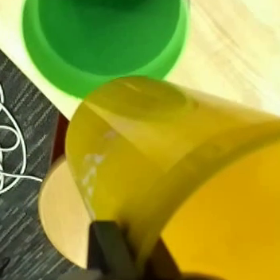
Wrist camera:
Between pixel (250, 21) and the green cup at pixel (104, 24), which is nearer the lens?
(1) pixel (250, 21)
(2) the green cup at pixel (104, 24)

(2)

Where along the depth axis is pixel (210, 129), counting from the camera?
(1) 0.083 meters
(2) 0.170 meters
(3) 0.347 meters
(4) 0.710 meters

(2)

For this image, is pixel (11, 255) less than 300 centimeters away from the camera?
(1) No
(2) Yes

(2)

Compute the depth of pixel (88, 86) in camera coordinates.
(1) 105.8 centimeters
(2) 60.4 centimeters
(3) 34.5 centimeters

(3)

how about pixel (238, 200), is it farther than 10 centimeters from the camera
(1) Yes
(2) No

(1)

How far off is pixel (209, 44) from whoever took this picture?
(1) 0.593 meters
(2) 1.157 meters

(1)

